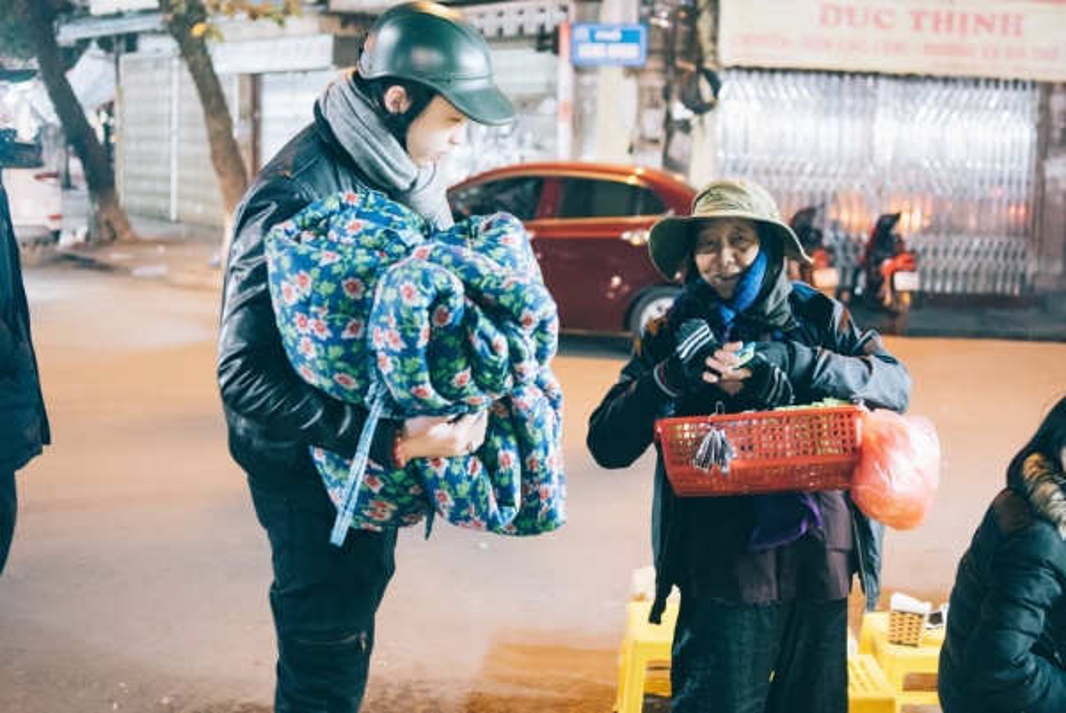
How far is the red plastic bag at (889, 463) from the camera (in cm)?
325.2
